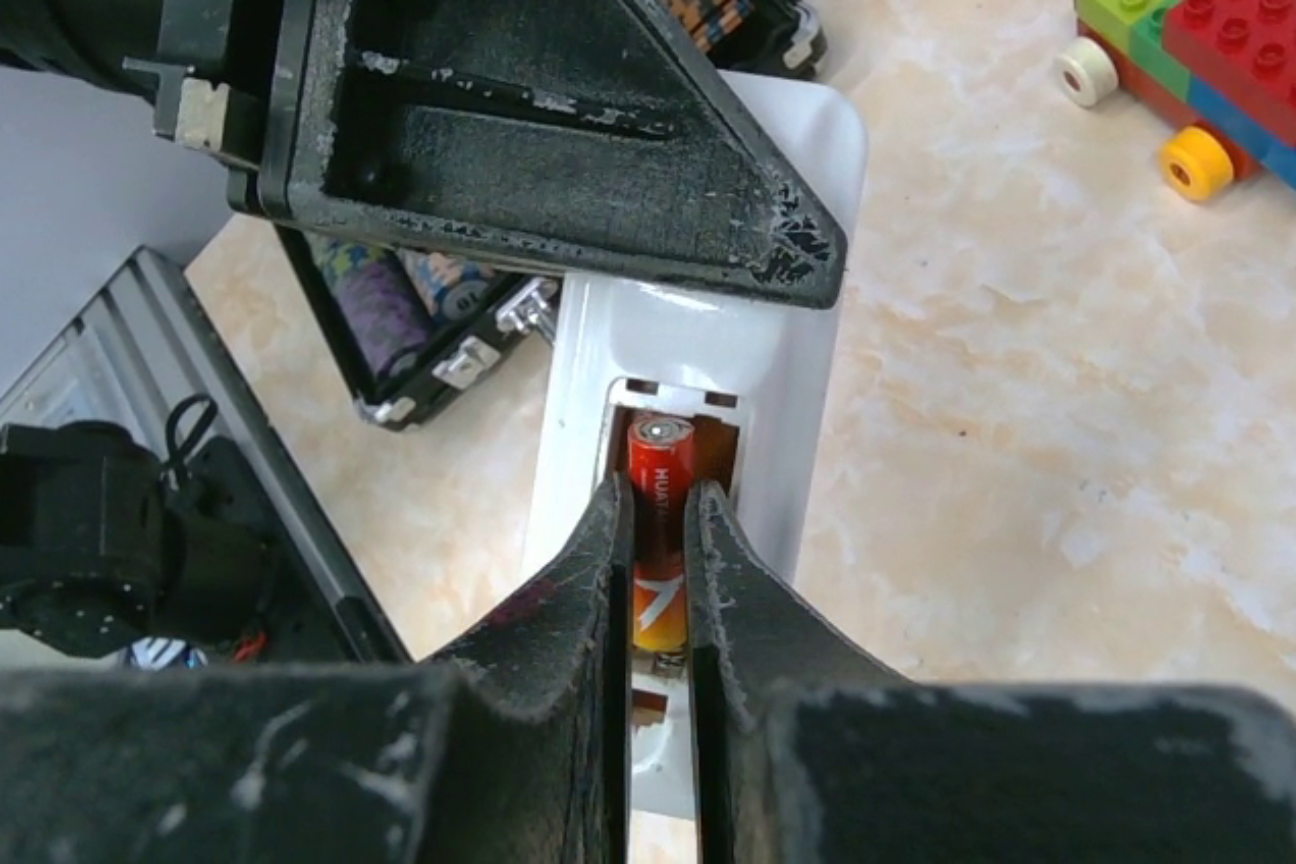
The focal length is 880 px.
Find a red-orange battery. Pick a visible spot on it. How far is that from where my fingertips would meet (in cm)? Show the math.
Where the fingertips would meet: at (665, 502), depth ≈ 14.9 cm
Red-orange battery: at (661, 435), depth ≈ 14.3 cm
Ahead = object depth − fingertip depth = 14.3 − 14.9 = -0.6 cm
Right of the fingertips ≈ -0.1 cm
Down from the fingertips ≈ -1.2 cm
Distance = √(ahead² + right² + down²) = √((-0.6)² + (-0.1)² + (-1.2)²) = 1.3 cm
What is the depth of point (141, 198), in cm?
62.2
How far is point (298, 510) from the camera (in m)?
0.48
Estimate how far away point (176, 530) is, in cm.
41.6
